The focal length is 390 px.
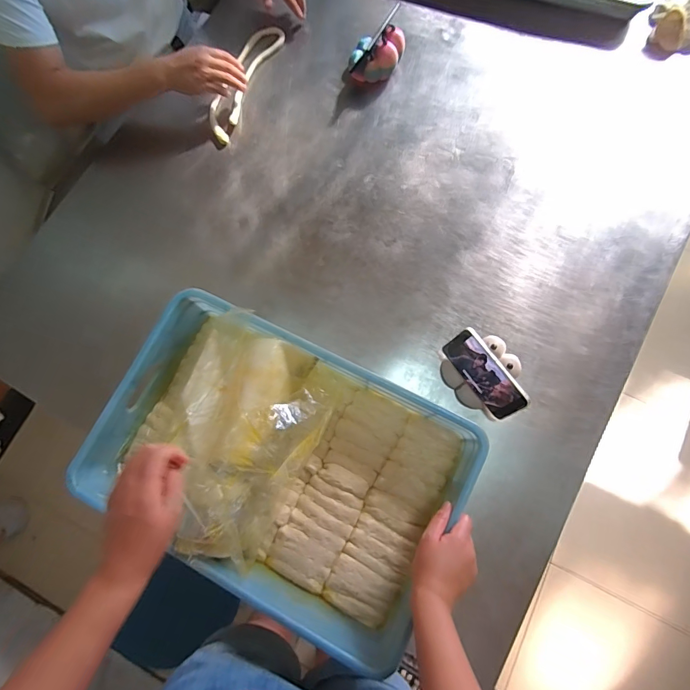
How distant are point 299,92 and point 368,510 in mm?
856

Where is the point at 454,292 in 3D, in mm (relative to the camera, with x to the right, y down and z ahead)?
(203, -99, 722)

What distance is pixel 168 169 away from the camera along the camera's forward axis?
30.79 inches

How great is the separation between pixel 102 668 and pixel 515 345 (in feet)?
5.01

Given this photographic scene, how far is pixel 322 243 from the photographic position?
29.78 inches

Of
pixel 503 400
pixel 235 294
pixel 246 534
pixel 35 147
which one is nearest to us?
pixel 246 534

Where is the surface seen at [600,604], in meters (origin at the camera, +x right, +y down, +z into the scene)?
(0.787, 0.800, 1.194)

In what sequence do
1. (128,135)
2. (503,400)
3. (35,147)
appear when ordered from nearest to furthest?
(503,400) < (128,135) < (35,147)

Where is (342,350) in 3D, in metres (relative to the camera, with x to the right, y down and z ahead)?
(-0.005, 0.010, 0.714)

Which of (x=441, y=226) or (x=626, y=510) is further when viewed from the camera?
(x=626, y=510)

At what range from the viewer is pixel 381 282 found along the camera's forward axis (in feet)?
2.42

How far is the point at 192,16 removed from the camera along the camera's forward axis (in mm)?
1010

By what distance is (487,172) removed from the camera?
2.566 ft

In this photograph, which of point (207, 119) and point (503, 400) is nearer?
point (503, 400)

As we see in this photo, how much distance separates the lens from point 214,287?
2.342 ft

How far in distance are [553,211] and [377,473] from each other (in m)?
0.60

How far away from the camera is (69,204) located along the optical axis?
0.76 metres

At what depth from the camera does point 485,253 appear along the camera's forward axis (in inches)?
29.23

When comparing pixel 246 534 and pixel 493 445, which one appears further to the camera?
pixel 493 445

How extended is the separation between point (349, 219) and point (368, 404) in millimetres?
378

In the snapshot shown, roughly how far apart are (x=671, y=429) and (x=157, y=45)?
181.1cm

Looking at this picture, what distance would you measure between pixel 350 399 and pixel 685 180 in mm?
801

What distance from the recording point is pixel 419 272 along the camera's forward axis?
742mm
